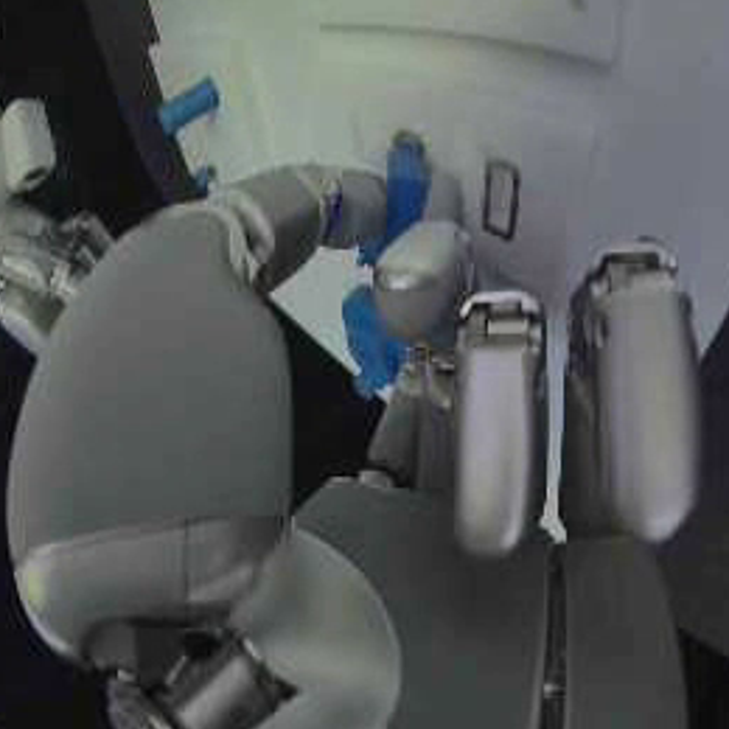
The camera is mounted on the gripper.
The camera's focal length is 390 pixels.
[request] What's the length of the vector from point [632, 96] to the small blue peg @ [407, 186]?
[reply] ~0.074 meters
[request] Looking at this photo, is point [304, 304] farther from the camera than the small blue peg @ [407, 186]?
[reply] Yes
[request] Taking 0.43 meters as the threshold, is point [194, 21] beyond it from the camera?
[reply] No
[request] Which one is closer to the lens, point [239, 49] or point [632, 96], in this image?
[reply] Point [632, 96]
[request] How far away does point [447, 63] sit from the point where this was shot?
[reply] ~0.097 meters
